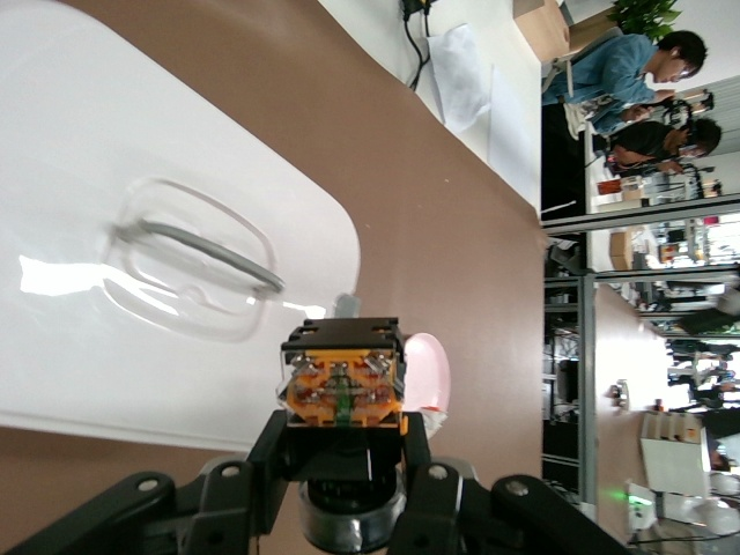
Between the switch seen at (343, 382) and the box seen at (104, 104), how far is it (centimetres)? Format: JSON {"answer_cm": 24.8}
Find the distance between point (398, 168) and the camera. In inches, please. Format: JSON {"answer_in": 30.7}
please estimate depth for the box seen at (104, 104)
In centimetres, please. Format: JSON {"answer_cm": 26.8}
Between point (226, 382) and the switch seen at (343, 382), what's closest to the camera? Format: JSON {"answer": "switch seen at (343, 382)"}
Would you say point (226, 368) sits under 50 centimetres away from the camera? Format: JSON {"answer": true}
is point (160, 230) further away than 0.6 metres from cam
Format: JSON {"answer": false}
